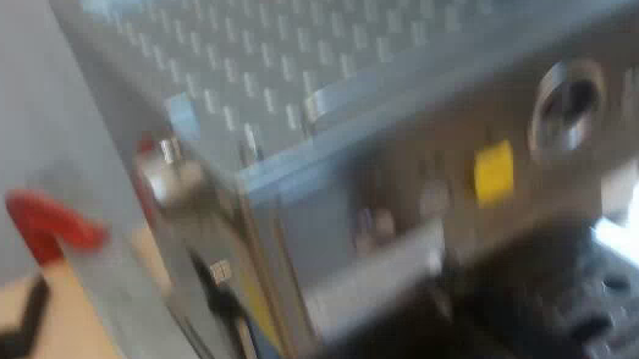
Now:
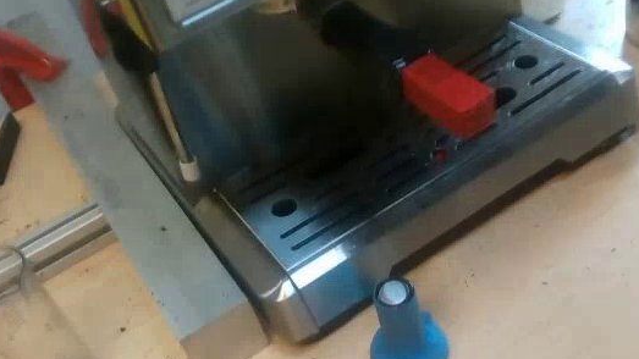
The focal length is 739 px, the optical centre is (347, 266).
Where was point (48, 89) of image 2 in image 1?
[88, 260]
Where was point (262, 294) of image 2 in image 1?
out of view
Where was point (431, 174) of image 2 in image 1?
out of view
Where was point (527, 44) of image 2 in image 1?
[614, 260]
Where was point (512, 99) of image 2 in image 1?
[607, 327]
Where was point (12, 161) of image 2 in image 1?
[41, 331]
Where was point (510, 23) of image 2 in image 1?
[591, 231]
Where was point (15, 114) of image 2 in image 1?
[44, 272]
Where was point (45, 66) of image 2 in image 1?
[86, 235]
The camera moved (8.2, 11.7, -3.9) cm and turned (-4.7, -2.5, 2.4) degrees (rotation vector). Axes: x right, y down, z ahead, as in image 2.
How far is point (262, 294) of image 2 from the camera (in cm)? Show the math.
Match in image 1: out of view, so can't triangulate
Depth ≈ 48.1 cm
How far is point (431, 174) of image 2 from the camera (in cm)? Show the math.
Match in image 1: out of view, so can't triangulate
Depth ≈ 51.5 cm
